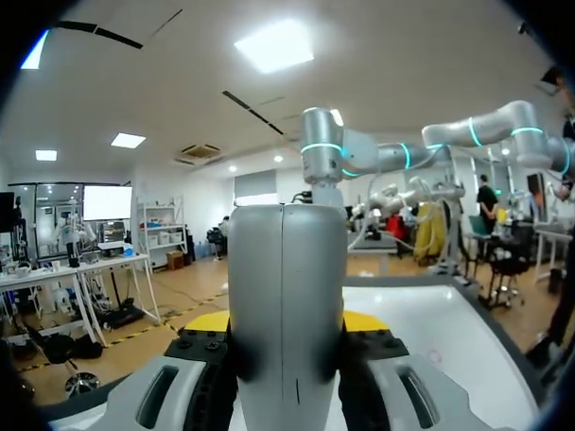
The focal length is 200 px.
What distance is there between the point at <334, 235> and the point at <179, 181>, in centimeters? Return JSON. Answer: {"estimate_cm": 552}
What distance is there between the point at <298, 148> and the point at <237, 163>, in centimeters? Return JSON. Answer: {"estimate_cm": 165}
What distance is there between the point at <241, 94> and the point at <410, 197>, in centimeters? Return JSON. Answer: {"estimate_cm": 229}
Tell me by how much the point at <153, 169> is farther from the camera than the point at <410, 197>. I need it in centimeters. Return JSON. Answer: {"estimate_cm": 279}
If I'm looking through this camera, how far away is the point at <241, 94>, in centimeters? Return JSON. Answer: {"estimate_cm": 222}
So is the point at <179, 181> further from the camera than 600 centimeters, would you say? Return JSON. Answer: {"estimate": false}
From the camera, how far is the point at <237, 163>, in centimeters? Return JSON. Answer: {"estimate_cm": 496}
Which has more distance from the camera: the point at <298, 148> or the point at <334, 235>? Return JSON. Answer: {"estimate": "point at <298, 148>"}
